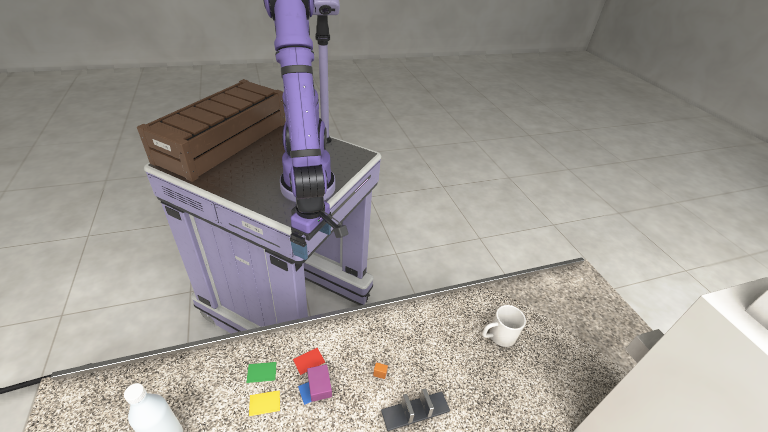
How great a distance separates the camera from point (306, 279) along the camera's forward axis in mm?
2245

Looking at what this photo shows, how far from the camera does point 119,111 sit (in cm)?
362.8

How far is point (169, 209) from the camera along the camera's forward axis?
1.509 metres

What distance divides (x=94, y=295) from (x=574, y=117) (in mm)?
4425

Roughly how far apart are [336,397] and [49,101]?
14.099 ft

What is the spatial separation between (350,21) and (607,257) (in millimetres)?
3881

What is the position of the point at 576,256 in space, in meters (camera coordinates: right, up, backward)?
(1.268, -0.267, -2.613)

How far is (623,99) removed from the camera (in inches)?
186.36

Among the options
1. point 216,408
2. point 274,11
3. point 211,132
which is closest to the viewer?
point 274,11

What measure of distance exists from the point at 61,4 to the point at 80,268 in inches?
125.62

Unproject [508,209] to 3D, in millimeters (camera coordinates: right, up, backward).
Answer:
(924, 48, -2943)

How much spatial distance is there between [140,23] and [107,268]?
314.7 cm

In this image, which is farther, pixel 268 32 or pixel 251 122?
pixel 268 32

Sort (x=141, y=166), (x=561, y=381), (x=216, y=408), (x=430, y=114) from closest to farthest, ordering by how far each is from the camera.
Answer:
1. (x=216, y=408)
2. (x=561, y=381)
3. (x=141, y=166)
4. (x=430, y=114)

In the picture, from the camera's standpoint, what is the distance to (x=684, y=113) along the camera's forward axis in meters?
4.548

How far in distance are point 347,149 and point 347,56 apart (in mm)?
3864

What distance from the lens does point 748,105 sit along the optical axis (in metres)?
4.227

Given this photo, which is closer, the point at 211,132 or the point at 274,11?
the point at 274,11

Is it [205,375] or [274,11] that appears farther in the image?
[205,375]

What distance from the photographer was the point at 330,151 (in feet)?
5.229

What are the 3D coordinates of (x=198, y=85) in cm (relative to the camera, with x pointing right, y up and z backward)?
(-194.9, 137.1, -416.7)

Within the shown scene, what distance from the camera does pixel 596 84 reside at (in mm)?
5048

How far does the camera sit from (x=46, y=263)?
7.382ft
